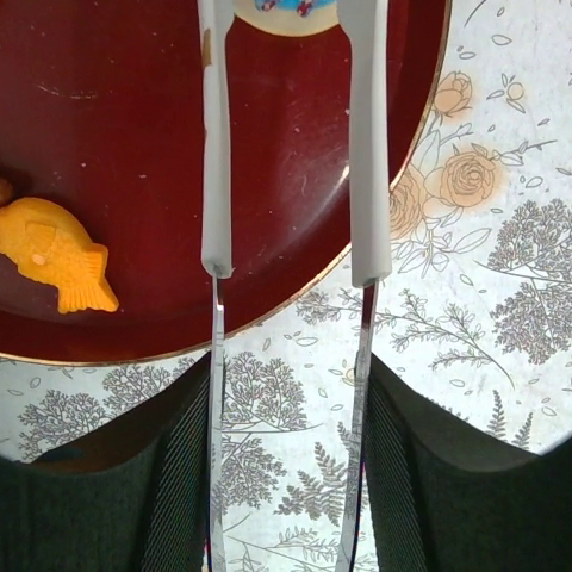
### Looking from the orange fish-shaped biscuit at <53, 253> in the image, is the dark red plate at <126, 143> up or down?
Up.

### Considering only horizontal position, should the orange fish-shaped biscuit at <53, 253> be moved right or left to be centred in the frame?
Right.

